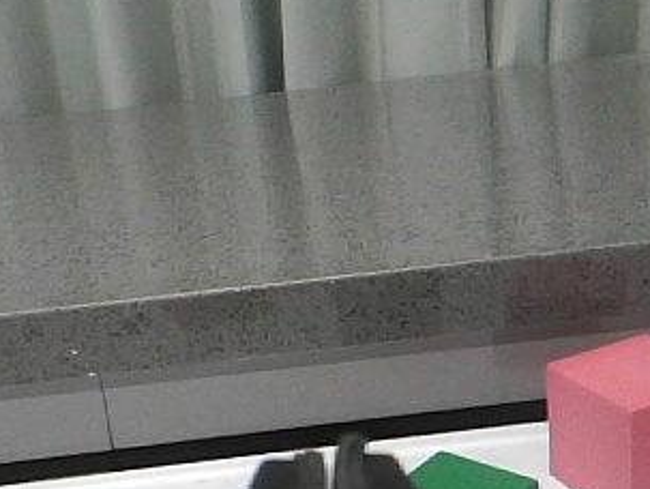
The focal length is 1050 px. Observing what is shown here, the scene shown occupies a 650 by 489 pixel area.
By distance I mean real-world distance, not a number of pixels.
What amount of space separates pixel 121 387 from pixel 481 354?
0.625 ft

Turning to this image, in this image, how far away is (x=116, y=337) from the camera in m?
0.536

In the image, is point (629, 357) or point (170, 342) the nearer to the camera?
point (629, 357)

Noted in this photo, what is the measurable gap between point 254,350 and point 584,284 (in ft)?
0.566

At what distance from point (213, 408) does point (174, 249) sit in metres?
0.101

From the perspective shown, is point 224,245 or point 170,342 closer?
point 170,342

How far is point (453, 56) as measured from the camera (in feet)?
3.758

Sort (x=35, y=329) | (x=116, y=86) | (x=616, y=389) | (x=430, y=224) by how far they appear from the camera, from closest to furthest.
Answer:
(x=616, y=389)
(x=35, y=329)
(x=430, y=224)
(x=116, y=86)

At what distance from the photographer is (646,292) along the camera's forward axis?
539 millimetres

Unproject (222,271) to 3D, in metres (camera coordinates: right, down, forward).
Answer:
(-0.055, 0.014, 0.559)

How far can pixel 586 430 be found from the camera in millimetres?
474

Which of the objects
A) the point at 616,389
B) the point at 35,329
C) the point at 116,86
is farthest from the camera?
the point at 116,86

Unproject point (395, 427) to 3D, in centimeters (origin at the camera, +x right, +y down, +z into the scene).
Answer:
(3.8, 10.0, 56.8)

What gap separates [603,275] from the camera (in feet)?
1.756

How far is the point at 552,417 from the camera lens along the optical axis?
19.62 inches

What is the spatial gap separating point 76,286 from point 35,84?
2.167ft

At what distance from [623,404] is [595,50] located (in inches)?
31.21

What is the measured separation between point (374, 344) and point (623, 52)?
77.6 cm

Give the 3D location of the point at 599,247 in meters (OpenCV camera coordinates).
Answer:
(0.139, 0.002, 0.534)

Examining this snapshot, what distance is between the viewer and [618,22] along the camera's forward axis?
118.5cm

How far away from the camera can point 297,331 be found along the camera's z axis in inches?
21.20

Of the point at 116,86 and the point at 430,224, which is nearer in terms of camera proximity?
the point at 430,224

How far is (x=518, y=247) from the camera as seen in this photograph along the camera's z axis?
546mm
